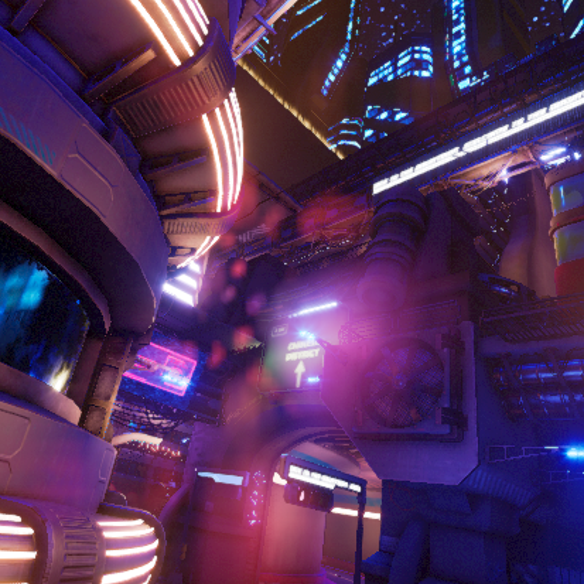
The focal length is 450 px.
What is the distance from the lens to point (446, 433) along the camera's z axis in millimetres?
16632

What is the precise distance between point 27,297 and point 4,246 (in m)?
0.50

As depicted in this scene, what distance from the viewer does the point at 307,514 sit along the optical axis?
40129 millimetres

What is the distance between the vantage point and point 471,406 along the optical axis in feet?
57.1

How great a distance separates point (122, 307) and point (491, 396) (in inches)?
668

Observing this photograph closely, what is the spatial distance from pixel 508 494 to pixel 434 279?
11659mm

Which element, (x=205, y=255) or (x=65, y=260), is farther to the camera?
(x=205, y=255)

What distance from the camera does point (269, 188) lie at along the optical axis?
1191 cm

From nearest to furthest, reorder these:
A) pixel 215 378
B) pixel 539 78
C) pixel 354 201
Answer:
pixel 215 378 → pixel 539 78 → pixel 354 201

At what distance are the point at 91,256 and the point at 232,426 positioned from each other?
31041 mm

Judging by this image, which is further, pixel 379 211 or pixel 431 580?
pixel 379 211

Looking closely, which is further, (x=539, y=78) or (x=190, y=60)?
(x=539, y=78)

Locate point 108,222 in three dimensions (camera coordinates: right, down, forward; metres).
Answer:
(-1.66, -0.62, 3.90)

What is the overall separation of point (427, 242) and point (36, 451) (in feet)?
90.2

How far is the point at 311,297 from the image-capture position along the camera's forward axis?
34.0 meters

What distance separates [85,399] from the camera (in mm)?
5528

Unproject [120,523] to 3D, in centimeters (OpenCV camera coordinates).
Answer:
(-143, 193, 359)

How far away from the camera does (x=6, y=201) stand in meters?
3.47

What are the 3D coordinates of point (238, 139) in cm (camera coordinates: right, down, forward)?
(-68, -187, 553)

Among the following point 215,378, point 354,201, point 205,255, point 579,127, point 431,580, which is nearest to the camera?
point 431,580

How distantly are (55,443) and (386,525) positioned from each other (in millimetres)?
22902

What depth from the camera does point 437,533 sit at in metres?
19.1

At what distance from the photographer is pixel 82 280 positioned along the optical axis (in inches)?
172
